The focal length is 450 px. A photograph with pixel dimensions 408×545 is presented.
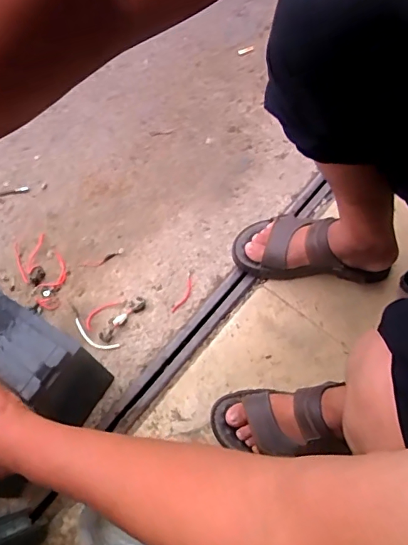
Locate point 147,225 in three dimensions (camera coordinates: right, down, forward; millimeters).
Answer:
(-118, -99, 945)

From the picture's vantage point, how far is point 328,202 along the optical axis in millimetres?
883

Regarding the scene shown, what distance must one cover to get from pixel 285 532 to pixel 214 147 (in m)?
0.868

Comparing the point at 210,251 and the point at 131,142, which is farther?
the point at 131,142

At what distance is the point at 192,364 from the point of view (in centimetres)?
78.6

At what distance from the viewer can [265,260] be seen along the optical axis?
0.812 m

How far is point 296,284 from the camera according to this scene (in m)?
0.832

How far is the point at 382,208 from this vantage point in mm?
652

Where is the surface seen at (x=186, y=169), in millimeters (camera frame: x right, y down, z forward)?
(-38, -224, 983)

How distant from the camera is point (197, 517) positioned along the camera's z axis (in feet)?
0.946

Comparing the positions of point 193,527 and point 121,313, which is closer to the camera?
point 193,527

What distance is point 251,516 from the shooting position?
269 mm

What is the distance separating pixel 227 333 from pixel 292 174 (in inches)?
14.87

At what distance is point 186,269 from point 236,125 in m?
0.392

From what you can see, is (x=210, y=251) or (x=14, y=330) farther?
(x=210, y=251)

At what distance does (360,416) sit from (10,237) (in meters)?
0.870

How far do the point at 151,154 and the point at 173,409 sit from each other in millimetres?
585

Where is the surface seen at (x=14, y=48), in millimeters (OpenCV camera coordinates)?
(-91, -107, 214)

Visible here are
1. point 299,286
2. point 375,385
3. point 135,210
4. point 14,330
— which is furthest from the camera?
point 135,210

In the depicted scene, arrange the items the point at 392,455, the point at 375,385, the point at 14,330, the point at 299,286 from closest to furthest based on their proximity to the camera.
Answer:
the point at 392,455 → the point at 375,385 → the point at 14,330 → the point at 299,286

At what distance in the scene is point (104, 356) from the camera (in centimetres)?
81.3

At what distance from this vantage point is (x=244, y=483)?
0.292 m
